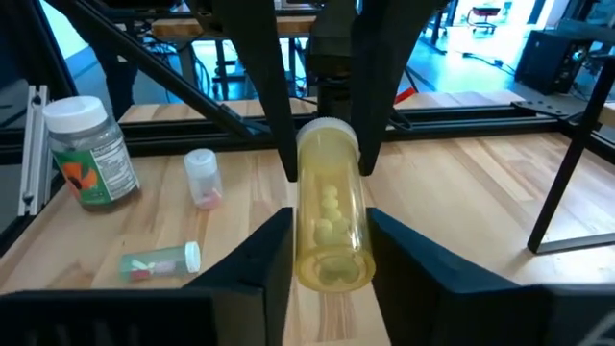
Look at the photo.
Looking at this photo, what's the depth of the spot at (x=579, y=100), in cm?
Somewhere near 260.1 centimetres.

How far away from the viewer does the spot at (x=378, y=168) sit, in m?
It's roughly 0.413 metres from the lens.

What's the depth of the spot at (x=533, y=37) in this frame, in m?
Its depth is about 2.802 metres.

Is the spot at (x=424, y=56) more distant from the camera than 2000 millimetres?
Yes

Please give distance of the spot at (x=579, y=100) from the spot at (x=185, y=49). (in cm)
Looks like 310.6 centimetres.

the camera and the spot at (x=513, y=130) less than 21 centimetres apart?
No

